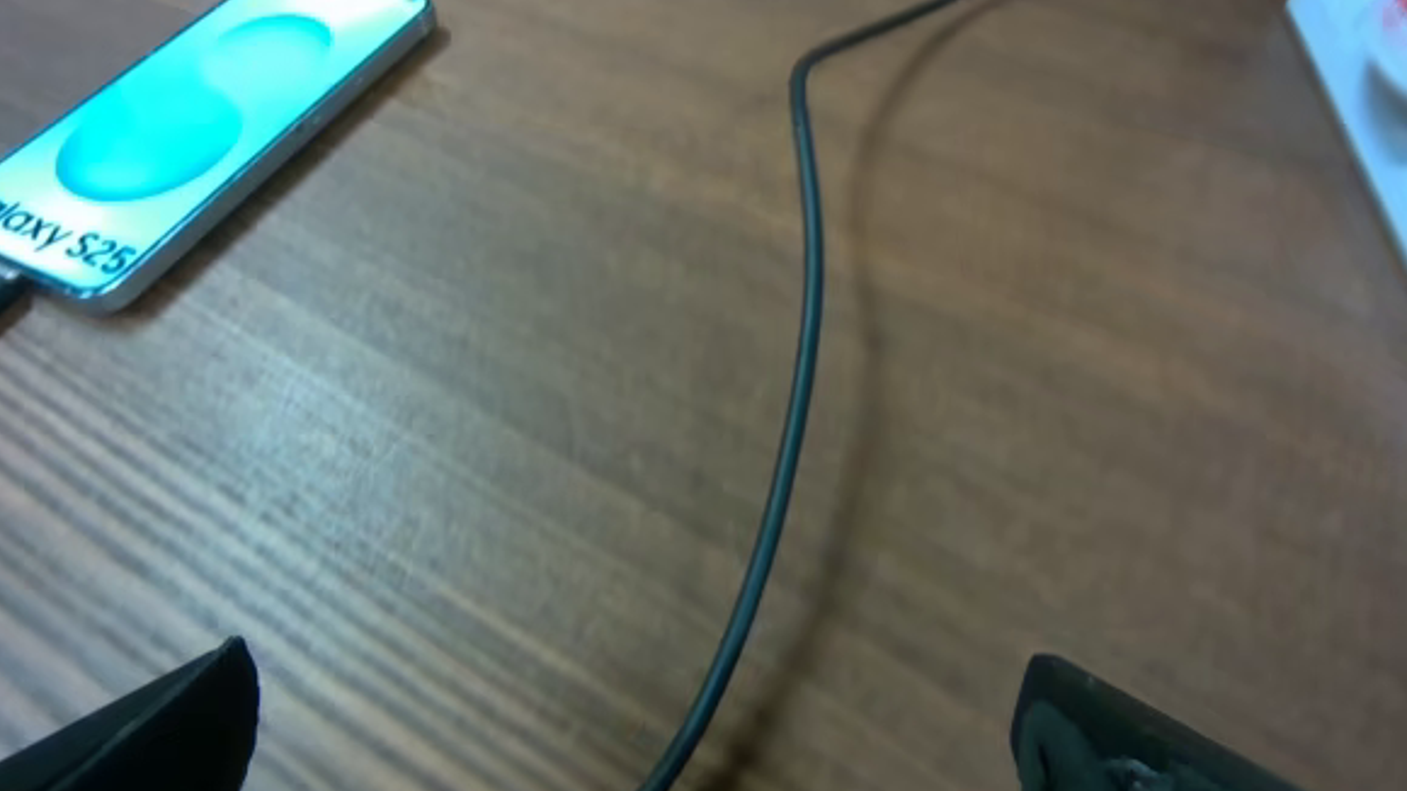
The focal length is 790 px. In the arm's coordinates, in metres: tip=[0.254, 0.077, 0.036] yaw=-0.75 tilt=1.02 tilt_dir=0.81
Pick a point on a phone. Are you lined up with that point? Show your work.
Phone: at (93, 207)
Going straight down, the gripper lands at: (632, 765)
Gap right in the picture ≈ -0.142 m
Gap up in the picture ≈ 0.130 m
Picture right, in the arm's axes = (cos(yaw), sin(yaw)) = (cos(-0.75), sin(-0.75)) = (0.732, -0.682)
Picture up, in the arm's axes = (-sin(yaw), cos(yaw)) = (0.682, 0.732)
Move = gap right · picture right + gap up · picture up = -0.142 · (0.732, -0.682) + 0.130 · (0.682, 0.732) = (-0.015, 0.192) m
Target = tip + move = (0.254, 0.077) + (-0.015, 0.192) = (0.239, 0.269) m
Distance to move = √((-0.015)² + 0.192²) = 0.193 m
Lined up (within 0.02 m)? 0.193 ≥ 0.02, so no
